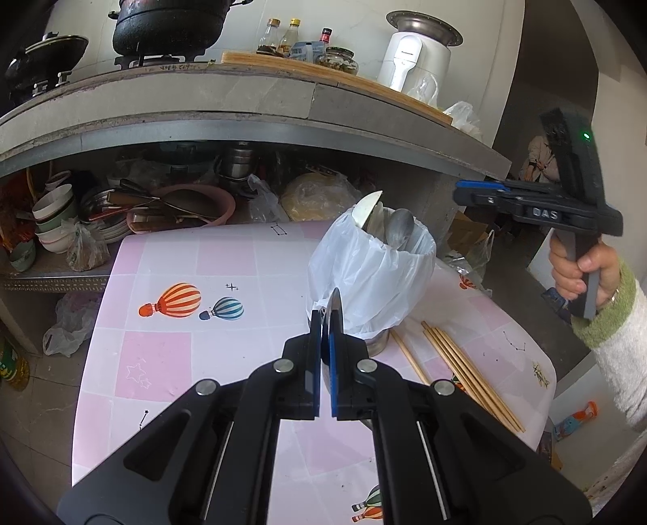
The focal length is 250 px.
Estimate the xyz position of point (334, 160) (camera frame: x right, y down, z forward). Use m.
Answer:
(0.036, -0.366, 0.896)

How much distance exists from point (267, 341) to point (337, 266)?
0.137 metres

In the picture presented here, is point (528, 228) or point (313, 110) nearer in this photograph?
point (313, 110)

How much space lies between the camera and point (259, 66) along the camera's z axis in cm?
24.9

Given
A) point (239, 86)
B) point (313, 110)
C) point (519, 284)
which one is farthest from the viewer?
point (519, 284)

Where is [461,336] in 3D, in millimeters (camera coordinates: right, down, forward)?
(238, 139, 371)

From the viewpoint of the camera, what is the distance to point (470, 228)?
3.452 ft

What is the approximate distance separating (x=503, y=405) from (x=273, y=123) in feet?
1.830

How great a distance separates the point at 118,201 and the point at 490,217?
411.8 centimetres

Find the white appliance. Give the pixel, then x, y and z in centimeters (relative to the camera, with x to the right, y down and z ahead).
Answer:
[408, 59], at (24.8, -58.5, 53.4)

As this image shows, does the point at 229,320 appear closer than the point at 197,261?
Yes

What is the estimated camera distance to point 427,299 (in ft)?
1.419

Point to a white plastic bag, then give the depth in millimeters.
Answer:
(364, 278), 220 millimeters

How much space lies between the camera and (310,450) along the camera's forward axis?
0.193 meters

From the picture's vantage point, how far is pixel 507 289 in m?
1.571

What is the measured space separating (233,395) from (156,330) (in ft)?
0.873

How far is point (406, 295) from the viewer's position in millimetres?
227

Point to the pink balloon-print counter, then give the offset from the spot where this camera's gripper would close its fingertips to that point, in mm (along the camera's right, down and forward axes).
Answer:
[162, 355], offset (-192, 82, 100)

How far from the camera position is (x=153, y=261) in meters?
0.331

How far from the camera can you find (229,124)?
0.308 m
